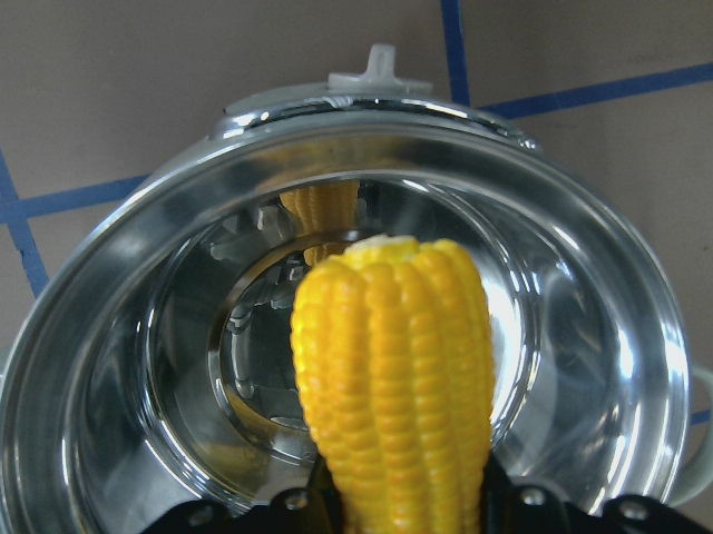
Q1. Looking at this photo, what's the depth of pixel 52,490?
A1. Roughly 0.167 metres from the viewpoint.

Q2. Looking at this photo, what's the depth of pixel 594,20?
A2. Roughly 0.278 metres from the viewpoint.

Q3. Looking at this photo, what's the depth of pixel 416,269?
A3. Roughly 0.113 metres from the viewpoint.

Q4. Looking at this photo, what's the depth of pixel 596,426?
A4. Roughly 0.215 metres from the viewpoint.

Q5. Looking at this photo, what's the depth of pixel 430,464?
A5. Roughly 0.117 metres from the viewpoint.

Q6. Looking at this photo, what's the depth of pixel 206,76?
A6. Roughly 0.257 metres from the viewpoint.

